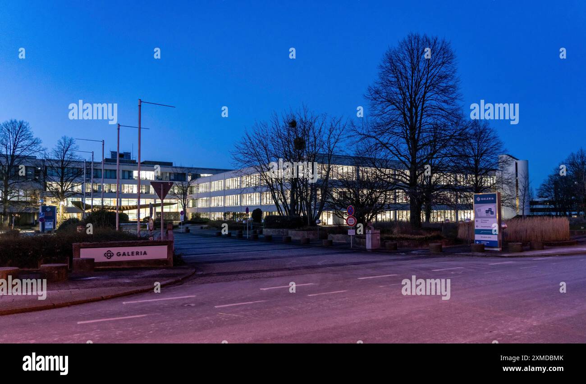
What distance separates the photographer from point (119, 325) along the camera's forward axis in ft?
26.0

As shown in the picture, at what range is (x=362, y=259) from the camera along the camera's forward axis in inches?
853

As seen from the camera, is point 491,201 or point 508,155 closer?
point 491,201

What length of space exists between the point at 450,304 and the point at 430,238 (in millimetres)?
20766

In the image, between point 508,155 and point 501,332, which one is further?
point 508,155

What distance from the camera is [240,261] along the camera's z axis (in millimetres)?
20406

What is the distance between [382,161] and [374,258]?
14.9m

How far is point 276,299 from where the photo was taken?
1047 centimetres

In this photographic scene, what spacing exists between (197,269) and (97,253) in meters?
3.71

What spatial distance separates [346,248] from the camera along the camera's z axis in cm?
2841

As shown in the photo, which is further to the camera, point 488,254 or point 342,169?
point 342,169

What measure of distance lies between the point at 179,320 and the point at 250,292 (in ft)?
12.0

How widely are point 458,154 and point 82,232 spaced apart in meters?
26.0

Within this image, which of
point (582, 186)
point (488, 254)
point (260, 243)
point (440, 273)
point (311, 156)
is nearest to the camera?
point (440, 273)

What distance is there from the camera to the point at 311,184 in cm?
3981

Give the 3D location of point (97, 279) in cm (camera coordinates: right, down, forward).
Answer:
(-628, 280, 1362)

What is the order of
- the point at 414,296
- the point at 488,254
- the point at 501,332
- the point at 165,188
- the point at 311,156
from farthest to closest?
the point at 311,156 → the point at 488,254 → the point at 165,188 → the point at 414,296 → the point at 501,332

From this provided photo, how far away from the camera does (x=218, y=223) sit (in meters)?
62.2

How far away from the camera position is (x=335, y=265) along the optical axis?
18781 millimetres

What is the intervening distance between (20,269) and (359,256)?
1563 centimetres

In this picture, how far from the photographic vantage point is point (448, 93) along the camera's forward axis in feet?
111

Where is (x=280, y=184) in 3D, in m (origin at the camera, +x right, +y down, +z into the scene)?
(-1.26, -0.73, 43.28)

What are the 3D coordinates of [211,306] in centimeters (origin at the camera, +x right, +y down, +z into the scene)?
(-186, 261, 963)
